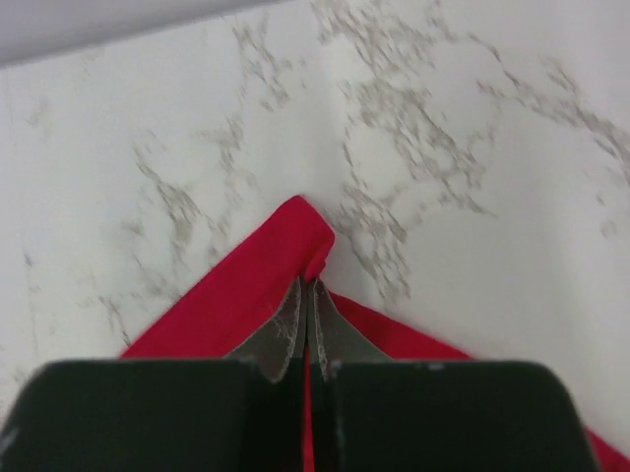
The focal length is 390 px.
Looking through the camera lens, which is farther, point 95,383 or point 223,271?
point 223,271

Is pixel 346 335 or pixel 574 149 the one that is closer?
pixel 346 335

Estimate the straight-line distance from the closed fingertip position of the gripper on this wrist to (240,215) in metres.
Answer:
0.043

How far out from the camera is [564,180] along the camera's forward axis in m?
0.152

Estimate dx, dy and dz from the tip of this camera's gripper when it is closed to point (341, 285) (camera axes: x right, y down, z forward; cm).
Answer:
(1.3, -0.1, 0.6)

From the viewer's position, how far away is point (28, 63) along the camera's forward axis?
0.176 m

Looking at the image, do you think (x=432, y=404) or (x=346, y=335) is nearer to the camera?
(x=432, y=404)

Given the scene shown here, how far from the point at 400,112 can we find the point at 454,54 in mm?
34

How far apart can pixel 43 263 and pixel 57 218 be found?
2.0 centimetres

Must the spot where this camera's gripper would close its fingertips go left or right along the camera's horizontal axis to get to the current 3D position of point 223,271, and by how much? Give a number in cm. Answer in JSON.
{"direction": "left", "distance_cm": 3.4}

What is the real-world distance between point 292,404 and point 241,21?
6.76 inches

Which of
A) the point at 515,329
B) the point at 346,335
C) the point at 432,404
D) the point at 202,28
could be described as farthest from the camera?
the point at 202,28

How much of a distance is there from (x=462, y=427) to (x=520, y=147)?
0.501ft

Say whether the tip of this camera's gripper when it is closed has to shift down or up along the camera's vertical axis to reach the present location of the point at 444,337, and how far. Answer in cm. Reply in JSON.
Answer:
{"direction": "down", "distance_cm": 1.9}

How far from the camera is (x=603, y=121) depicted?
0.153 meters

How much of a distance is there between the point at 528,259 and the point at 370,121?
8.4cm

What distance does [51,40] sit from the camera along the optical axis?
173 mm

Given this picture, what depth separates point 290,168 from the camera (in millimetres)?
161

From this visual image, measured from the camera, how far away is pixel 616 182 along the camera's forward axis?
151 millimetres

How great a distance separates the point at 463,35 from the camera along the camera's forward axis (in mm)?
161

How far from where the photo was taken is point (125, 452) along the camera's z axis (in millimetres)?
29

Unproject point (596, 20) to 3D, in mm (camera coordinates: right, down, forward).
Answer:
(118, -90, 159)

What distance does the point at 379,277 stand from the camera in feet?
0.506

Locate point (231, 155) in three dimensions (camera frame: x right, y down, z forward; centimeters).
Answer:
(-3.5, -3.5, 16.4)

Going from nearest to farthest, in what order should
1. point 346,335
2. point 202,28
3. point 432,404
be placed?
point 432,404, point 346,335, point 202,28

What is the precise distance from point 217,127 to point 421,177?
8.9cm

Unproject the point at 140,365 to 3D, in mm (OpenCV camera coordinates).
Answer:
(-15, 11, 34)
